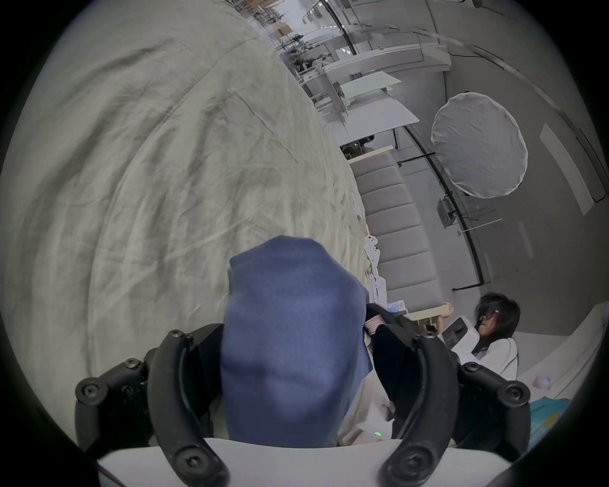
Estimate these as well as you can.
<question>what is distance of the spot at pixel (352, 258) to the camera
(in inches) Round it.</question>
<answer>The range from the camera to the spot at pixel (352, 258) is 20 inches.</answer>
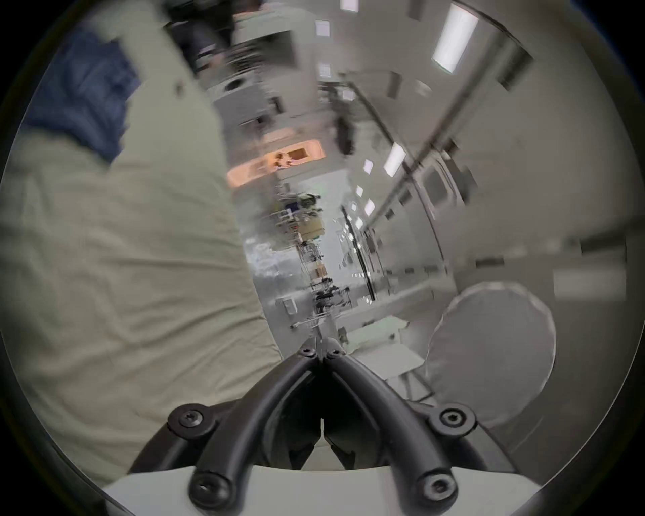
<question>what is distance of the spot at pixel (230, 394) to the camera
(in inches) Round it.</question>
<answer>The range from the camera to the spot at pixel (230, 394) is 17 inches.</answer>
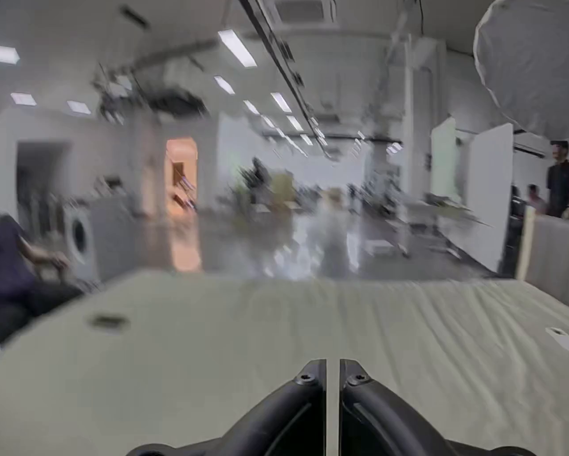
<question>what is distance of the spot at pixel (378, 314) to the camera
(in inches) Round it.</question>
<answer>The range from the camera to the spot at pixel (378, 314) is 28 inches.</answer>
